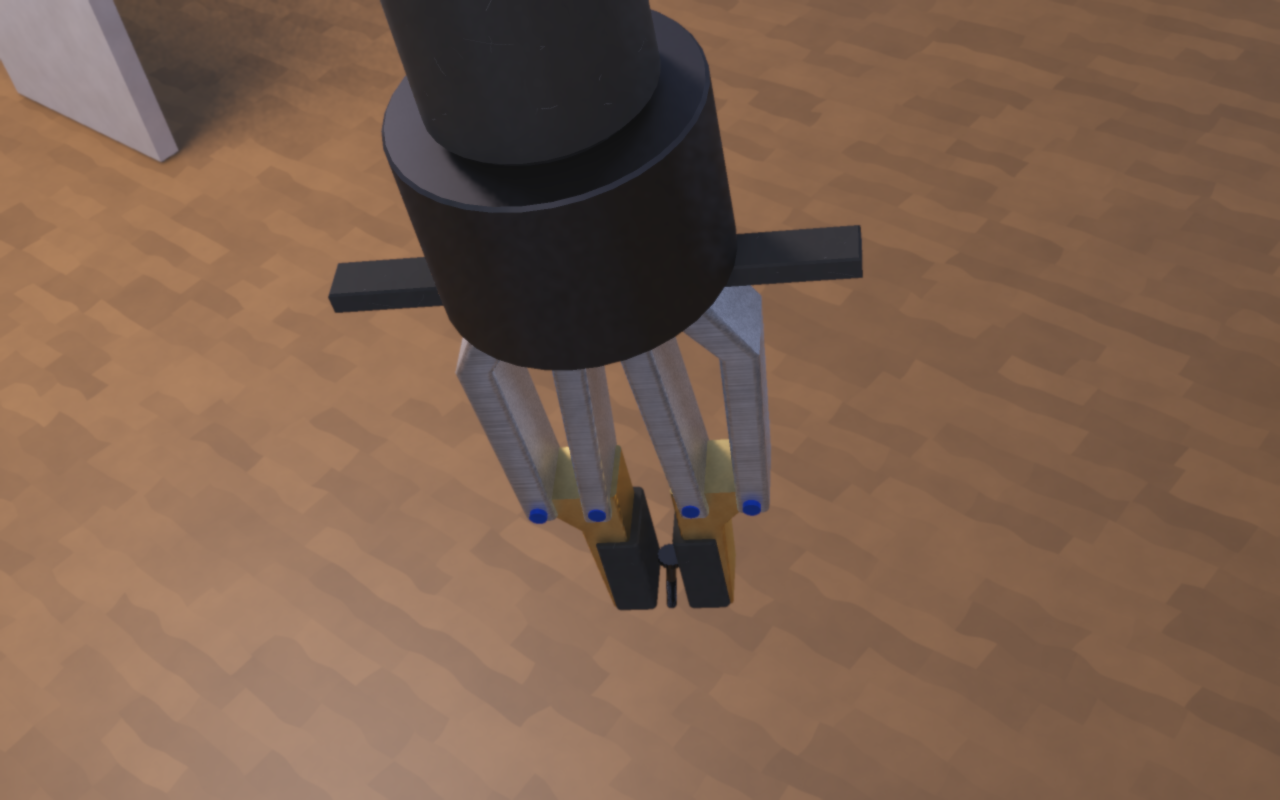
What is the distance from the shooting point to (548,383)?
5.401 feet

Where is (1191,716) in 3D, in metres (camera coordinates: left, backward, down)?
(-0.453, -1.236, 0.260)

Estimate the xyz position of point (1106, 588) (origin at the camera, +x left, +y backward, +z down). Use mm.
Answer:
(-415, -1340, 168)

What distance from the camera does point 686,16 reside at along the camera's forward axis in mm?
2162

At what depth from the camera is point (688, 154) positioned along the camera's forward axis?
0.912ft

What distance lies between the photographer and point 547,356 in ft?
0.978

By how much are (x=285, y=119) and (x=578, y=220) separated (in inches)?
76.93

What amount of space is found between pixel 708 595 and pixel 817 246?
122 mm

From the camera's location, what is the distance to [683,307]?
29.8cm

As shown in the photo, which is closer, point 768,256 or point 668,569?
point 768,256

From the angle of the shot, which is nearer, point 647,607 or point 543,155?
point 543,155

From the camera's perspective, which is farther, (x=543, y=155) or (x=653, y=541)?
(x=653, y=541)

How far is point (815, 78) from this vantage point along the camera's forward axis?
199.6 centimetres

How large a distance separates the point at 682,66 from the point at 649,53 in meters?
0.015

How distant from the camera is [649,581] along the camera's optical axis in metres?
0.398

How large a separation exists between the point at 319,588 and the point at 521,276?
1254mm

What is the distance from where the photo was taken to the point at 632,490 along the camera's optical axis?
0.393 m

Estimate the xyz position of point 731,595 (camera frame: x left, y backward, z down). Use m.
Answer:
(-0.024, -0.401, 0.052)

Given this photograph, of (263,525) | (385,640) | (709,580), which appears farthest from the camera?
(263,525)

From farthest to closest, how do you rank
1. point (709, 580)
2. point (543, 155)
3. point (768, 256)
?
1. point (709, 580)
2. point (768, 256)
3. point (543, 155)

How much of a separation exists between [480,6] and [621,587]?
191mm

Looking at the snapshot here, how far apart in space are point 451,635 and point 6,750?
42.4 centimetres

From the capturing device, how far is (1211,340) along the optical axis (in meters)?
1.539
